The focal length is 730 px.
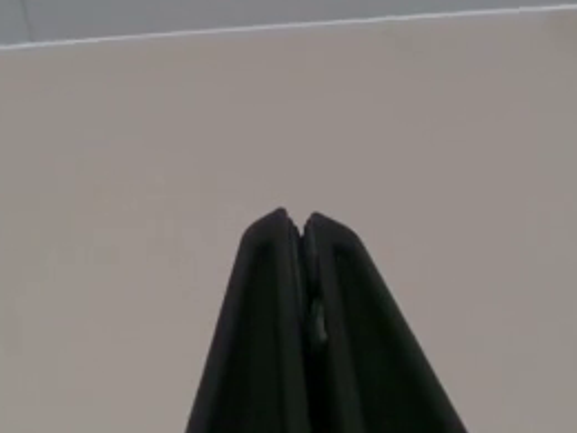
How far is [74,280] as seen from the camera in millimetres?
451

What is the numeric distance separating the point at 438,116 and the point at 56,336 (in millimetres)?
346

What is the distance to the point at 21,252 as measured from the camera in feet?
1.553

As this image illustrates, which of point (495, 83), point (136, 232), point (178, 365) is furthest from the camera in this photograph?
point (495, 83)

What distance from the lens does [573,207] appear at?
50.0 cm

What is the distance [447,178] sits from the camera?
0.528 metres

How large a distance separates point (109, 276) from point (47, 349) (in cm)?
6.6

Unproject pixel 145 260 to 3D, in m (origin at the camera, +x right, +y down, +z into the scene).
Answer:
(-0.093, 0.029, 0.464)

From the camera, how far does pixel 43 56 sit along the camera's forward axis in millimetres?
705

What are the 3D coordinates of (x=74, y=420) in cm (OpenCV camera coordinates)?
(-11.3, 10.7, 36.9)

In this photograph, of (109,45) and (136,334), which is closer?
(136,334)

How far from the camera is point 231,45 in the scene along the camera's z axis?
0.706m

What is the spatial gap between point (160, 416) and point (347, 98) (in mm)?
340

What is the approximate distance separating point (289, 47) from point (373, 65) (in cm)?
8.6

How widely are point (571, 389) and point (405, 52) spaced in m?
0.392

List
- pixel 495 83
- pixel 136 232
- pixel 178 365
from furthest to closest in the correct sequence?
pixel 495 83, pixel 136 232, pixel 178 365

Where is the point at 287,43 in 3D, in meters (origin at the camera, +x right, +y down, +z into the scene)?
(-0.003, -0.165, 0.706)

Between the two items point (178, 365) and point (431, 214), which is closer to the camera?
point (178, 365)

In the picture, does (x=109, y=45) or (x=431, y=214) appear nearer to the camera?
(x=431, y=214)

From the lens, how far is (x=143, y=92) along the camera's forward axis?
0.638 m

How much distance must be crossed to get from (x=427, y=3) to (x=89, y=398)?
551mm

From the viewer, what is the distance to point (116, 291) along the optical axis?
443mm

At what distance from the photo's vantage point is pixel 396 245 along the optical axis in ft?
1.545
